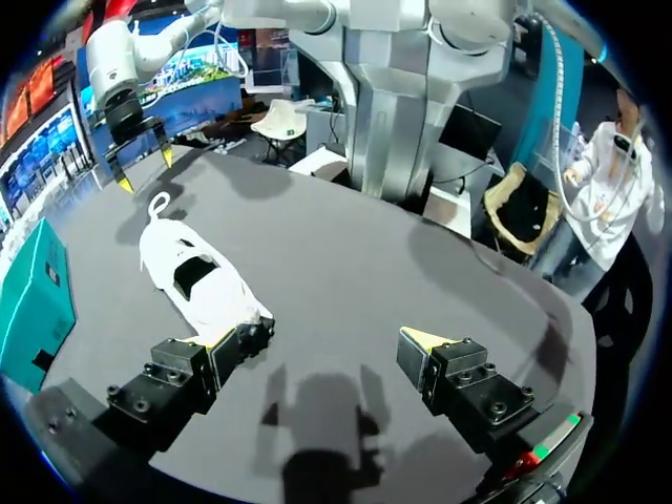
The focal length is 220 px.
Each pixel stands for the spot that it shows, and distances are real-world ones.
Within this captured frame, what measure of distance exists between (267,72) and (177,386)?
5.865m

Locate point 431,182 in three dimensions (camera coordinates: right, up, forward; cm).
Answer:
(48.6, 32.6, 93.8)

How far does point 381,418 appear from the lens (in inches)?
7.41

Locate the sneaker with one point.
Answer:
[193, 278]

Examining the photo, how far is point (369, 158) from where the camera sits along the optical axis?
0.694 m

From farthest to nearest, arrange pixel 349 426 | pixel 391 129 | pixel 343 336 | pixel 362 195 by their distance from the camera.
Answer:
1. pixel 391 129
2. pixel 362 195
3. pixel 343 336
4. pixel 349 426

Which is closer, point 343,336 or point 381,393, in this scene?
point 381,393

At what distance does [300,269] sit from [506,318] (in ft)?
1.147

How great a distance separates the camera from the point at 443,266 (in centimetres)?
33.8

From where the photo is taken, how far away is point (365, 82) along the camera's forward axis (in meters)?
0.510

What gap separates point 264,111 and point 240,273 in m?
4.260

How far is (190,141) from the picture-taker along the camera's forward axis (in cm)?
264.3

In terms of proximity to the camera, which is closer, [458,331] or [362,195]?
[458,331]

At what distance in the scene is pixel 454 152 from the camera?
2.790 ft

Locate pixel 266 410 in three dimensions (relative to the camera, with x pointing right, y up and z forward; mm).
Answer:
(-68, -173, 190)

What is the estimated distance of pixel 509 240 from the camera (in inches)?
42.78

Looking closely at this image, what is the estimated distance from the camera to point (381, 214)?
41.8 cm

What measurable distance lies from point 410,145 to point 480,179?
20.90 inches
